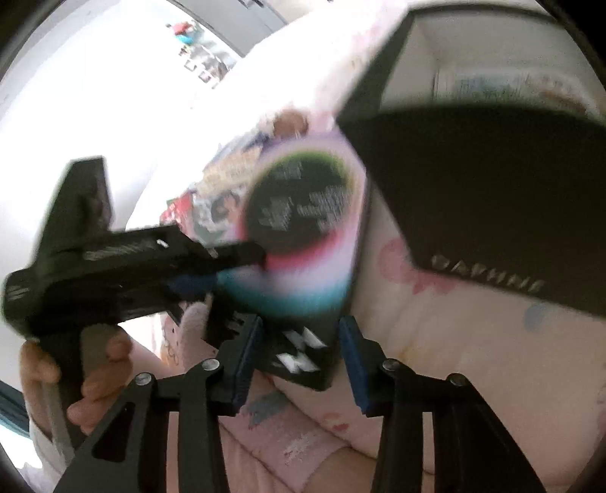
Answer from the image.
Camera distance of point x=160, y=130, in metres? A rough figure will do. 1.64 metres
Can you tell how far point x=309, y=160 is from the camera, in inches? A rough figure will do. 7 inches
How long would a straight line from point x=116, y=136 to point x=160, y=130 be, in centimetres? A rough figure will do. 44 centimetres
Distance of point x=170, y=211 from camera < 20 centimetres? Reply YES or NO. NO
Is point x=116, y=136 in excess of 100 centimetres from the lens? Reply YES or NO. YES
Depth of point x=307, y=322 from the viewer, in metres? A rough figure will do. 0.14 metres
